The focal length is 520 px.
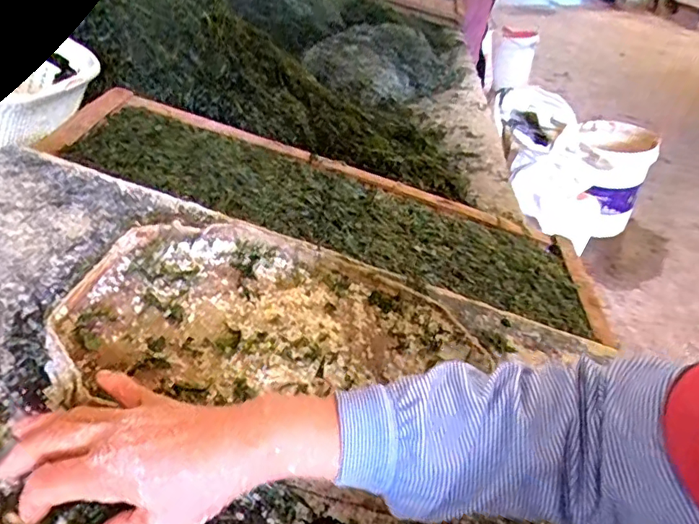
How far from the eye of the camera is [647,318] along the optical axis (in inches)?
79.70

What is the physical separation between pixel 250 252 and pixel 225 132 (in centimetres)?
37.3

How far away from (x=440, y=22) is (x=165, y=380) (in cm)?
257.7

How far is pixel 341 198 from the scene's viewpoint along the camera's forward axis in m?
0.747

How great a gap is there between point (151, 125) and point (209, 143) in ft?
0.273

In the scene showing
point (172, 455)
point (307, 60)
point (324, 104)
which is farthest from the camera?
point (307, 60)

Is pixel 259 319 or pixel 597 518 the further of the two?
pixel 259 319

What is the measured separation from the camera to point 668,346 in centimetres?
188.2

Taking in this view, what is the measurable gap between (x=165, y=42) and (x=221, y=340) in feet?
2.410

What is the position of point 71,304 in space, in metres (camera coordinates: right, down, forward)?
(-0.220, 0.033, 0.414)

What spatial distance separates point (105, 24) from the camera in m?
0.927

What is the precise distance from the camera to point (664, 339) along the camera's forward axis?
1.915 metres

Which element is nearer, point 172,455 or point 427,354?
point 172,455

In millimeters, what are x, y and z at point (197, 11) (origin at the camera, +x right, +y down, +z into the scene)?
(-288, -474, 994)

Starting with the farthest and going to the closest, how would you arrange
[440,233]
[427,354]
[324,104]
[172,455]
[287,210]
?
[324,104], [440,233], [287,210], [427,354], [172,455]

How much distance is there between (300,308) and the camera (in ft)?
1.642

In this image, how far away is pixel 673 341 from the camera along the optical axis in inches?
75.23

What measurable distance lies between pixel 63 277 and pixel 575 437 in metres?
0.414

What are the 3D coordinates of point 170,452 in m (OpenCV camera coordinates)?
(-0.096, 0.102, 0.281)

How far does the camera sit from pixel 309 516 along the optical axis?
0.361 m

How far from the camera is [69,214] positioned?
0.512 meters

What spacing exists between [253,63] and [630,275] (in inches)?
77.91

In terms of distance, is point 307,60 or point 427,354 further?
point 307,60
